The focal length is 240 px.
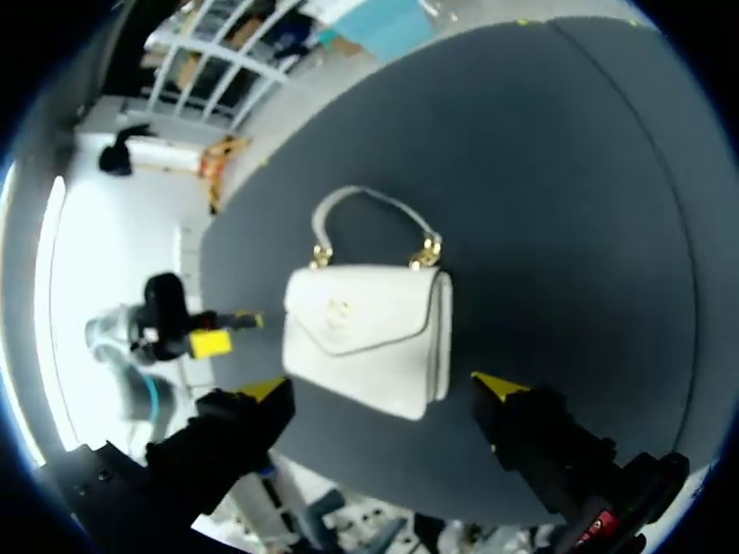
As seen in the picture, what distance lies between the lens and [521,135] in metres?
0.183

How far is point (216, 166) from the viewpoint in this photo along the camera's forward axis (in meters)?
2.380

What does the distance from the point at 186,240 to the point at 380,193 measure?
8.812 feet

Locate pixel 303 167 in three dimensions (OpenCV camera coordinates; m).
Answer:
(-0.133, -0.204, 0.372)

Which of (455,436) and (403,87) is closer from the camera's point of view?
(455,436)

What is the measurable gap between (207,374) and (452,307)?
8.568 ft

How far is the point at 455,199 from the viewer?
0.751ft

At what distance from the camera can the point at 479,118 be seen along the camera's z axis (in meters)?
0.206

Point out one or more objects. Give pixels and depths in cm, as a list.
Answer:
- bag [366,336]: 21.9 cm
- handle [325,216]: 33.4 cm

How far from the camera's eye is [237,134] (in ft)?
8.295

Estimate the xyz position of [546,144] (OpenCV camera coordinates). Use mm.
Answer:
(163, -139, 169)

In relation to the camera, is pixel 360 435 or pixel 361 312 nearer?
pixel 361 312

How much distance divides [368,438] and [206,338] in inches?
9.68

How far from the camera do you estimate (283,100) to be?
188.3 cm

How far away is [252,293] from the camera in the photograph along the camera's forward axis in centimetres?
47.3

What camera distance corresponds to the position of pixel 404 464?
263 millimetres

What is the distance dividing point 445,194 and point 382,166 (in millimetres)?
94

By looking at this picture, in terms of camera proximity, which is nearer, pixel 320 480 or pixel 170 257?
pixel 320 480
